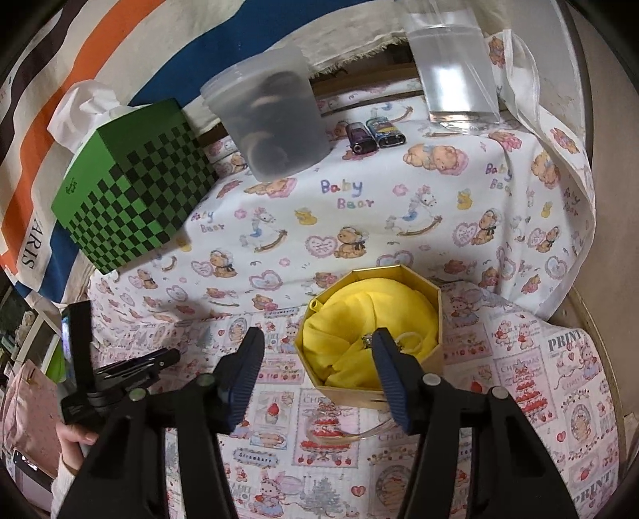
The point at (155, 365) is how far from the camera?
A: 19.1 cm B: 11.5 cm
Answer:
A
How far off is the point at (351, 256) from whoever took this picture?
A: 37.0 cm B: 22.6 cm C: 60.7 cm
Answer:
B
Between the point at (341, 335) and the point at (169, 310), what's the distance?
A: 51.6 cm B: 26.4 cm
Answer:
B
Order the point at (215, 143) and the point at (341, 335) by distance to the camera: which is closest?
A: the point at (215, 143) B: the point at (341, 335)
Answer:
B
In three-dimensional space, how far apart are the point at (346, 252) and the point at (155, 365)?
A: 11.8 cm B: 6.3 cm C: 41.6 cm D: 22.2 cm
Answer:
D
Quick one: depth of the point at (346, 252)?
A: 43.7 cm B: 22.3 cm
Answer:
B
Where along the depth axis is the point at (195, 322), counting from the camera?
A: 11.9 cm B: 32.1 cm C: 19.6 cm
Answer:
B
